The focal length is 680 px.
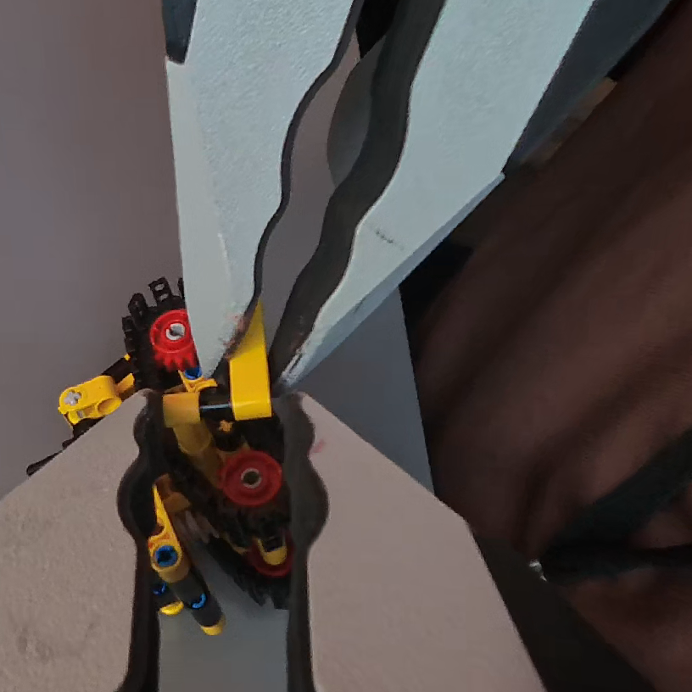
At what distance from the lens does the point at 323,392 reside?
269 millimetres

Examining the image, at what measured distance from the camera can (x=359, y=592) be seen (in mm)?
82

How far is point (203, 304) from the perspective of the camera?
0.141 m

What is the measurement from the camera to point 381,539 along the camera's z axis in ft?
0.302

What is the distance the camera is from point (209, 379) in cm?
15.8

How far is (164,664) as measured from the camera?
0.180m

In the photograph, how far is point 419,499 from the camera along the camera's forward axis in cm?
10.2

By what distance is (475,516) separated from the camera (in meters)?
0.263
